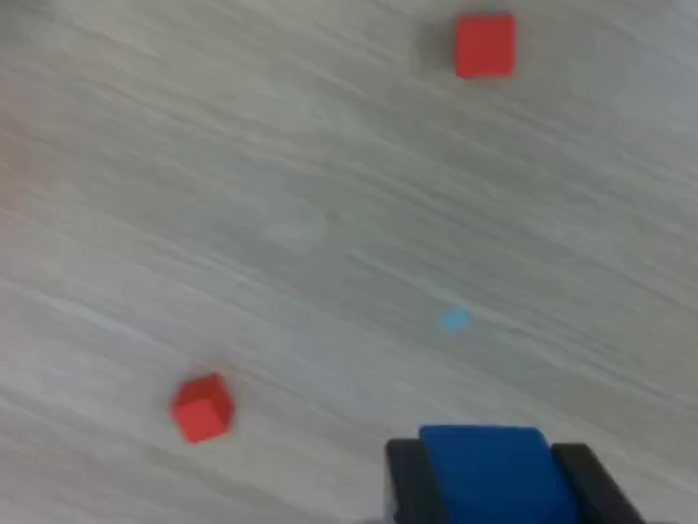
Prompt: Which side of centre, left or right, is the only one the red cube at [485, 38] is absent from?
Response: left

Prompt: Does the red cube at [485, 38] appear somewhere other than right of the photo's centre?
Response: no

